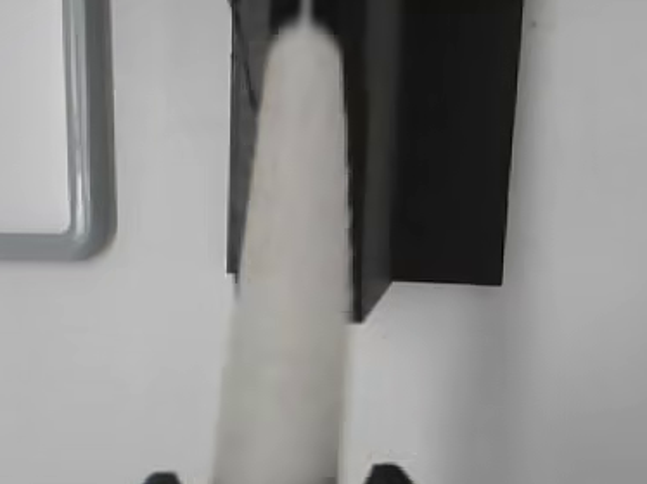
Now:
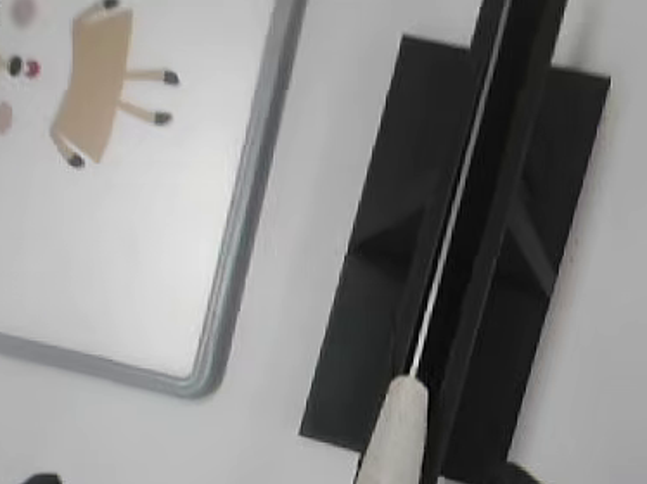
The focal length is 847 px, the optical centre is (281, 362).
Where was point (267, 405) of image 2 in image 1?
[182, 245]
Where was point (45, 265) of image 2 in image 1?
out of view
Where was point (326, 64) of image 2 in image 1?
out of view
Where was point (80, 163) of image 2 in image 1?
out of view
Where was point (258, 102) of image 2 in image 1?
out of view
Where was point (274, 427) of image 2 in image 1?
[197, 272]
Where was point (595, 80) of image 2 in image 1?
out of view
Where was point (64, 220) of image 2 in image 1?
out of view
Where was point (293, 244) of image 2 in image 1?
[163, 17]
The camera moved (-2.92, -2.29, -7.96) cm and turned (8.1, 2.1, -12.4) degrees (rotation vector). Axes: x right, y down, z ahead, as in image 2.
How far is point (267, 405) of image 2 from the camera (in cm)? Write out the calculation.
Match in image 1: (182, 245)
Lens distortion: small
With the camera's turn undone = (182, 245) rotated by (-8.1, -2.1, 12.4) degrees = (166, 343)
Shift in x = 166 − 267 = -101 px
Pixels from centre = 166 − 281 = -115 px
Depth = (focal length × move right − pixels from centre × move ahead) / shift = (847 × (-2.92) − (-115) × (-7.96)) / (-101) = (-2473.24 − 915.4) / (-101) = -3388.64 / (-101) = 33.6 cm
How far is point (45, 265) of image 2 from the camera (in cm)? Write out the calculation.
Match in image 1: out of view, so can't triangulate
Estimated depth ≈ 34.6 cm
